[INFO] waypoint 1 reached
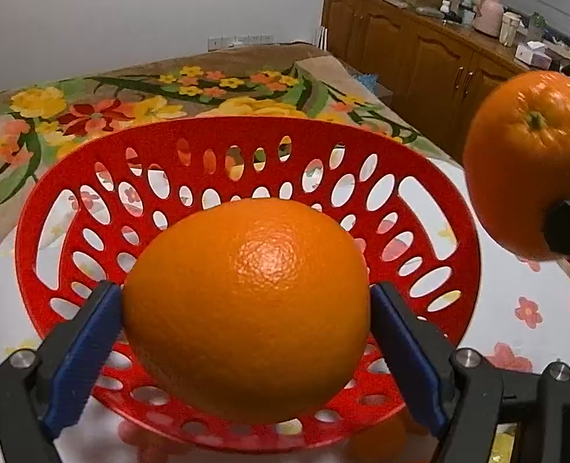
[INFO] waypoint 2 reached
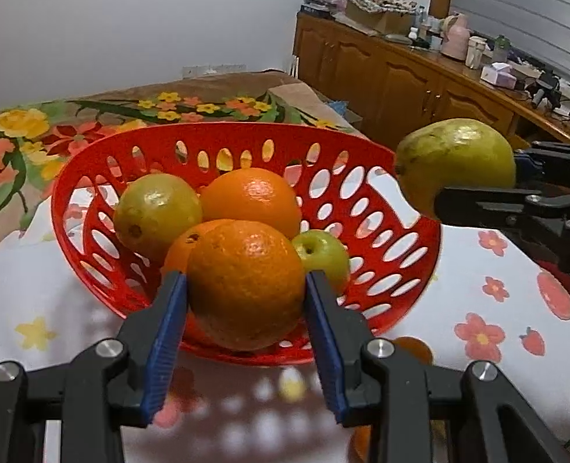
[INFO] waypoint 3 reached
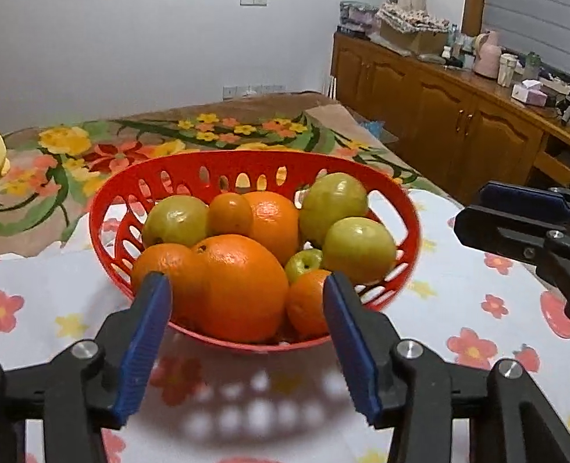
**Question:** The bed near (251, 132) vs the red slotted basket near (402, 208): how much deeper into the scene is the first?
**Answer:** 954 mm

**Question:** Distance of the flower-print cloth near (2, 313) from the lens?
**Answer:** 248 mm

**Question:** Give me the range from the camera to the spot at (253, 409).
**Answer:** 237 mm

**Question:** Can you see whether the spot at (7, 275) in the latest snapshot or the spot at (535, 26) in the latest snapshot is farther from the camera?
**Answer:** the spot at (535, 26) in the latest snapshot

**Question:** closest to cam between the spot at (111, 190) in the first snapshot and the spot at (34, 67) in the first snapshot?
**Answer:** the spot at (111, 190) in the first snapshot

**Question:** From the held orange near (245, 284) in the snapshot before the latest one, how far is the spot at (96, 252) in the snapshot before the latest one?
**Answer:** 136 mm

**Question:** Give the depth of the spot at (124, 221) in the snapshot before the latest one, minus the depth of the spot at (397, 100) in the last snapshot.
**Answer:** -1569 mm

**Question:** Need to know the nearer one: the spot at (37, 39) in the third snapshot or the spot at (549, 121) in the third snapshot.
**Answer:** the spot at (549, 121) in the third snapshot

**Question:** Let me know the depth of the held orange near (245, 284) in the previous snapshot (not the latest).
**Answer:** 108 mm

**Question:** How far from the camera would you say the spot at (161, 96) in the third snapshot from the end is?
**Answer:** 1002 mm

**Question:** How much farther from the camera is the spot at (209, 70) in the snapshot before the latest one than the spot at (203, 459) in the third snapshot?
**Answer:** 1808 mm

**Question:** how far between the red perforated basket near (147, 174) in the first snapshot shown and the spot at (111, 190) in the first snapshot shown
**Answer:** 31 mm

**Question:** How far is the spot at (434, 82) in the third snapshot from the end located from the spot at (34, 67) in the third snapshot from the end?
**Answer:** 2063 mm

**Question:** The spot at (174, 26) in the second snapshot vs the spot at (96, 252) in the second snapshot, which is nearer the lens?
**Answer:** the spot at (96, 252) in the second snapshot

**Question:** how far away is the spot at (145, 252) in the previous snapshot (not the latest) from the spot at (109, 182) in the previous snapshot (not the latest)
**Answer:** 67 mm

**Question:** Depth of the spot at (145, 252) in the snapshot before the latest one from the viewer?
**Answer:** 215 mm

